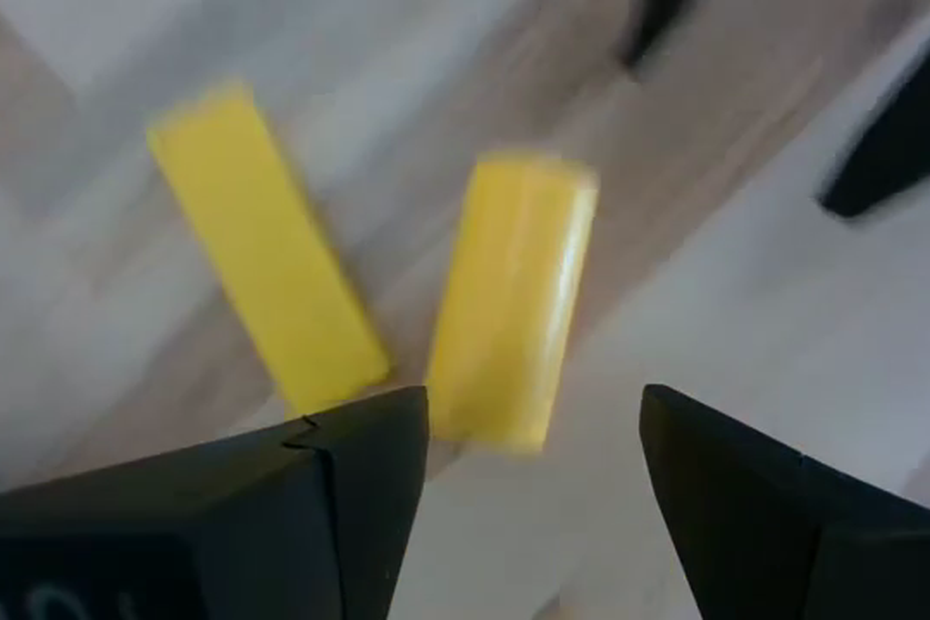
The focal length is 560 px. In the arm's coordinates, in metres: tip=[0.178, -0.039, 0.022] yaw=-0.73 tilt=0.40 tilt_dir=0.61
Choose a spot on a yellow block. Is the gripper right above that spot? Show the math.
Yellow block: pixel (245, 204)
Where the gripper would land: (520, 402)
Offset right in the image ~ -0.066 m
Offset up in the image ~ 0.048 m
Image right, in the arm's axes = (cos(yaw), sin(yaw)) = (cos(-0.73), sin(-0.73)) = (0.745, -0.667)
Image up, in the arm's axes = (-sin(yaw), cos(yaw)) = (0.667, 0.745)
Move = offset right * image right + offset up * image up = -0.066 * (0.745, -0.667) + 0.048 * (0.667, 0.745) = (-0.017, 0.080) m
Target = tip + move = (0.178, -0.039) + (-0.017, 0.080) = (0.161, 0.041) m
Length of the move = sqrt((-0.017)**2 + 0.080**2) = 0.082 m
Lined up (within 0.02 m)? 0.082 >= 0.02, so no
